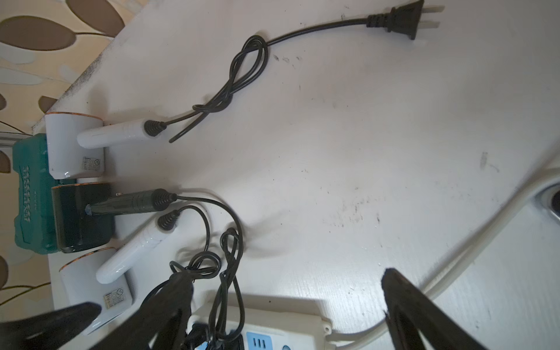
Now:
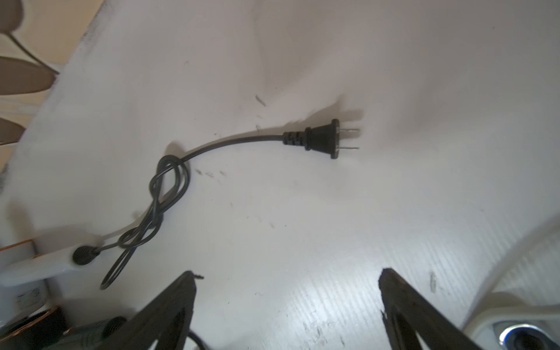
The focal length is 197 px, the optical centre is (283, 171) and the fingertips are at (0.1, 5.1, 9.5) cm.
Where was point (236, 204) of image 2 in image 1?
[305, 86]
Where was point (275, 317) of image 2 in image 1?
[315, 194]
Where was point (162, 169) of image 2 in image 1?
[247, 48]
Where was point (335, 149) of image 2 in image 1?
[416, 27]
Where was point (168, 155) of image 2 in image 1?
[256, 35]
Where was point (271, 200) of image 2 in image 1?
[340, 82]
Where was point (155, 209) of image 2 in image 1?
[229, 87]
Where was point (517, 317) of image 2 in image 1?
out of view
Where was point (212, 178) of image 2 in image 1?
[287, 63]
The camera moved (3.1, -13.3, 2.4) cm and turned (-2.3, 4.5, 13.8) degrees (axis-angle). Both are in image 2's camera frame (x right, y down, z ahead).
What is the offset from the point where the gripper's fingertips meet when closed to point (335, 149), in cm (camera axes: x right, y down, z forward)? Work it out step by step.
Same point in image 1: (416, 27)
Lens distortion: small
Corrected for the turn = (416, 27) rotated by (2.3, -4.5, -13.8) degrees = (361, -5)
Parallax in y = -5 - 149 = -154 px
Pixels from centre = -5 - 171 = -176 px
Depth = (focal length * move down - pixels from centre * move ahead) / parallax = (197 * (-13.3) - (-176) * 2.4) / (-154) = (-2620.1 - (-422.4)) / (-154) = -2197.7 / (-154) = 14.3 cm
Right of the camera = (x - centre x) * depth / focal length = (335 - 283) * 14.3 / 197 = 3.8 cm
Down from the camera = (y - centre y) * depth / focal length = (149 - 171) * 14.3 / 197 = -1.6 cm
Offset = (right, down, depth) - fingertips = (3.8, -1.6, 14.3) - (0.1, 5.1, 9.5) = (3.7, -6.7, 4.8) cm
Between the fingers? no
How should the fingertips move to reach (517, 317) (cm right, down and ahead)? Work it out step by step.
Same point in image 1: out of view, so can't triangulate
Depth by eye: about 12.9 cm
Right of the camera: about 15.4 cm
Down from the camera: about 9.0 cm
Offset = (right, down, depth) - fingertips = (15.4, 9.0, 12.9) - (0.1, 5.1, 9.5) = (15.3, 3.9, 3.4) cm
Between the fingers? no
